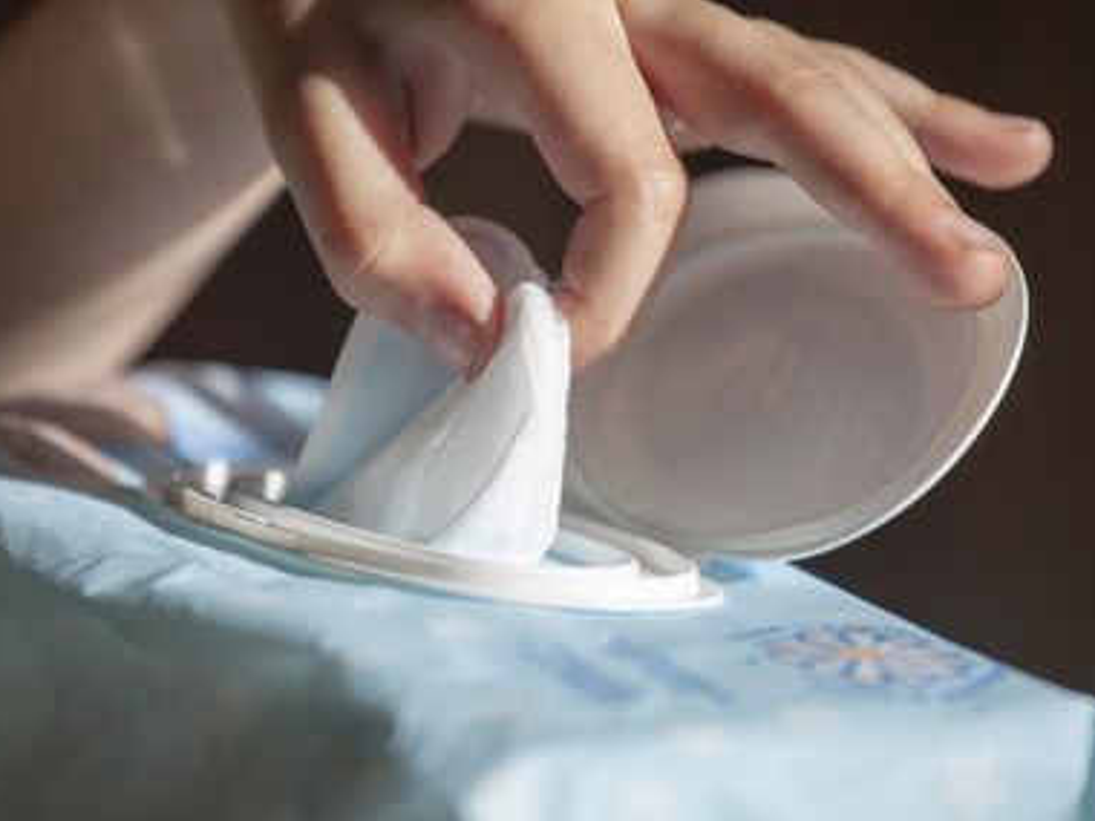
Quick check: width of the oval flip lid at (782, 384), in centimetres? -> 6.3 centimetres
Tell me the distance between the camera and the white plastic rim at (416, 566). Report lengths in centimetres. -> 42.7 centimetres
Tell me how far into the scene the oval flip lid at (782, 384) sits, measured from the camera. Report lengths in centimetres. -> 50.6 centimetres
